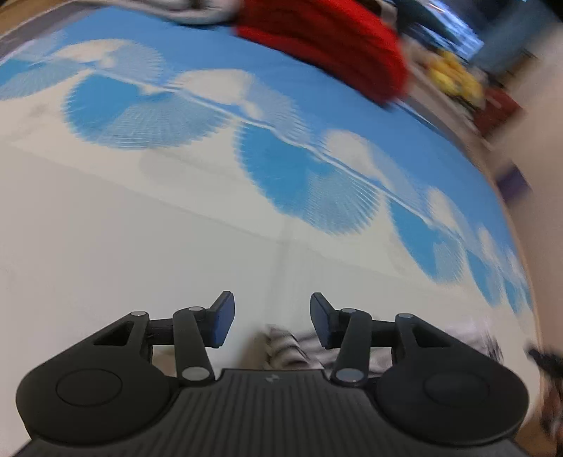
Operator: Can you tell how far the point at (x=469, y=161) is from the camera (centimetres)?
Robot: 107.0
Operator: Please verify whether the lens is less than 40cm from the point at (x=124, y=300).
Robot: yes
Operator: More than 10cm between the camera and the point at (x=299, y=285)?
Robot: yes
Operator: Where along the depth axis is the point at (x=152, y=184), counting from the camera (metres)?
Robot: 0.284
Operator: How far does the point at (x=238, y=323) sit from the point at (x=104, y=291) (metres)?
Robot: 0.134
